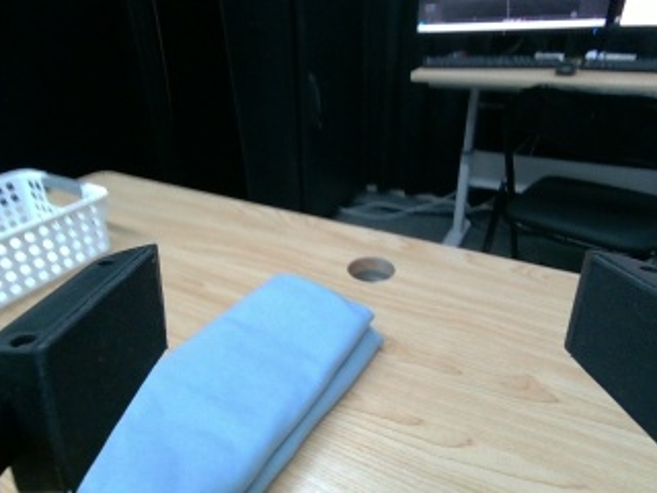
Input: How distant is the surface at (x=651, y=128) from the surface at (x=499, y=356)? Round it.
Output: 85 cm
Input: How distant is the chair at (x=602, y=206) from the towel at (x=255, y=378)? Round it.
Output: 123 cm
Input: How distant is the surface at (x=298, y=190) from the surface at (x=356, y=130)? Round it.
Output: 60 cm
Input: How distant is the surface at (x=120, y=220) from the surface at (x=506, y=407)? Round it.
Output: 52 cm
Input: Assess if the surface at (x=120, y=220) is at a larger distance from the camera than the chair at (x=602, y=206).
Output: no
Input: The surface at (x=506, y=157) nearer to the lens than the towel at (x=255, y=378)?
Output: no
